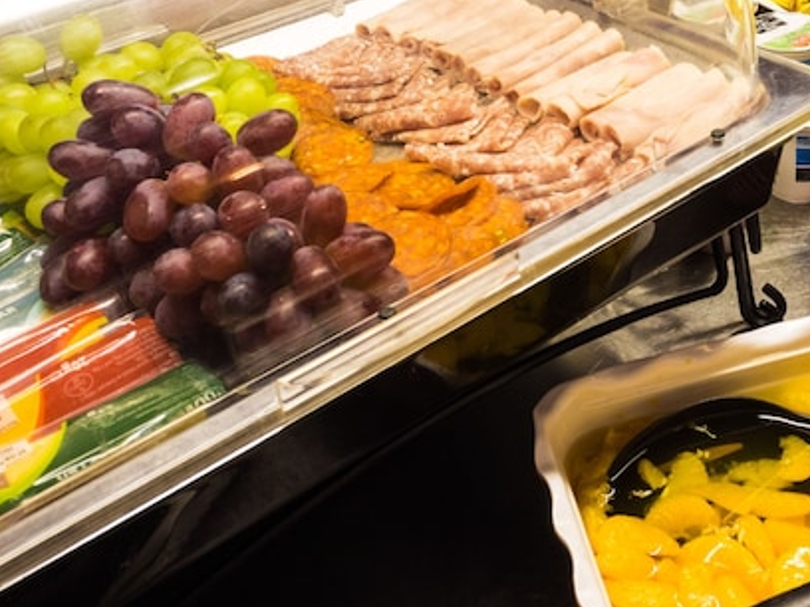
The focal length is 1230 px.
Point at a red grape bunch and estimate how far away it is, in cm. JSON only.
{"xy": [207, 227], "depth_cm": 47.4}
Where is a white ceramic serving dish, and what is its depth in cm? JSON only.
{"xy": [775, 367], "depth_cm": 49.3}
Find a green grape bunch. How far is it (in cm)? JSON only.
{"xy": [58, 114], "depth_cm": 53.1}
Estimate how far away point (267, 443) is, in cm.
42.0
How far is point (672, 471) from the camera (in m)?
0.47
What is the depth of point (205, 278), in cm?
46.0
